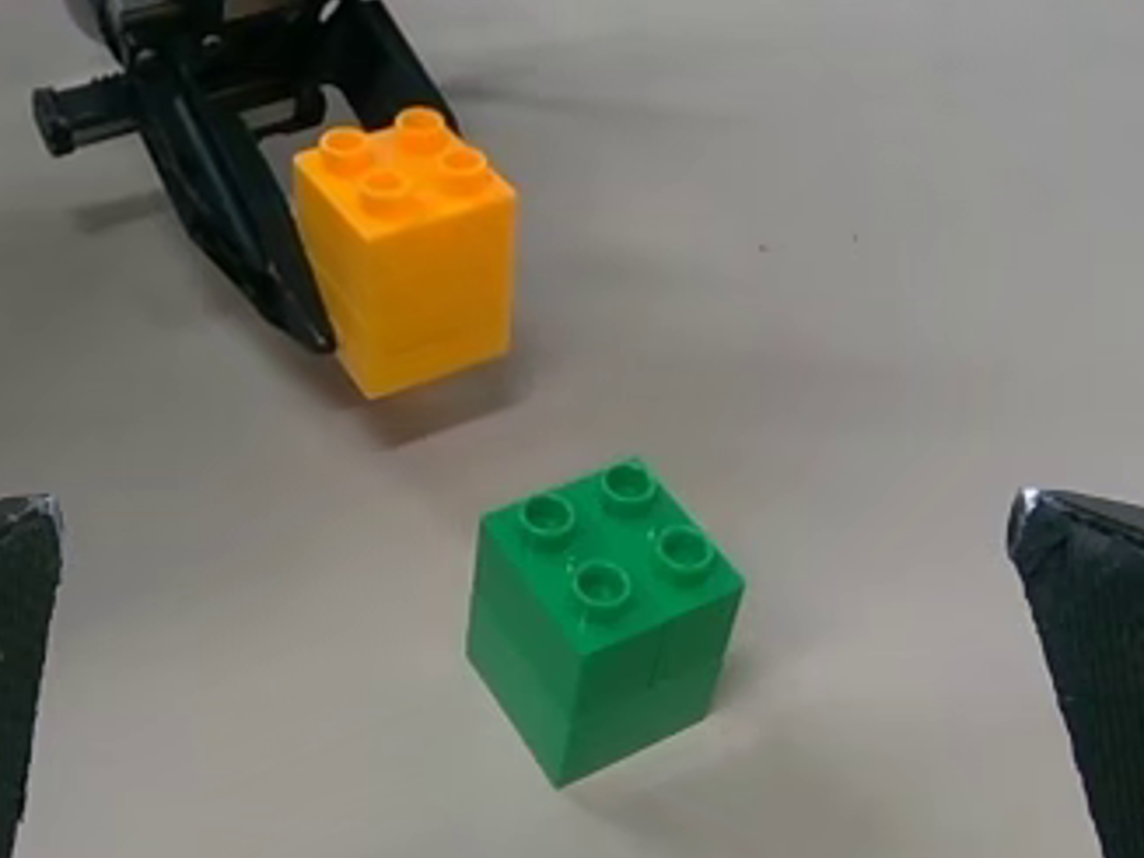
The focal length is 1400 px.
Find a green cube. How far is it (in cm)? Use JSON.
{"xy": [606, 600], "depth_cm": 20.7}
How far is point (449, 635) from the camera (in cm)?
24.0
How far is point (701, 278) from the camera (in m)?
0.312
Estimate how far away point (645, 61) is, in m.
0.383
